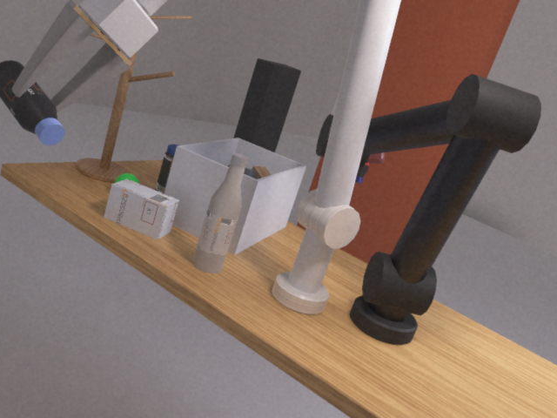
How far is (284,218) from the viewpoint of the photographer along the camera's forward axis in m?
1.453

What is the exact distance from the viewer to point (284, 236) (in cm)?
142.7

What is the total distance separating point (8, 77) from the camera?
69.6cm

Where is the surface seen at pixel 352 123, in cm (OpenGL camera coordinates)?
(12.3, 14.3, -96.2)

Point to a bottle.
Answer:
(28, 104)

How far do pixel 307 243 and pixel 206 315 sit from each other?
0.222 m

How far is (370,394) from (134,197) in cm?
59.7

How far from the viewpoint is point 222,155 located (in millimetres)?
1442

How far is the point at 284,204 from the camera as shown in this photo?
55.27 inches

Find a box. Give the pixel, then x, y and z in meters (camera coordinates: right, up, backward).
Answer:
(141, 208), at (-0.276, 0.001, -1.163)

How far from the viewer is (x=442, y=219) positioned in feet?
3.198

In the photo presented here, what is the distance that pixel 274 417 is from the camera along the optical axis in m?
1.770

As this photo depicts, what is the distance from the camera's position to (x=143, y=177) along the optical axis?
1509mm

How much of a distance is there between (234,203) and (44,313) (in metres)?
1.131

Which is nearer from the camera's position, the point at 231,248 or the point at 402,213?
the point at 231,248

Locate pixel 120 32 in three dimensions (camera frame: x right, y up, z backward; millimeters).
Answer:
(-188, 210, -687)

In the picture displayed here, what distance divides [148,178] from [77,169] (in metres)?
0.188

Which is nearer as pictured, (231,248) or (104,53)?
(104,53)
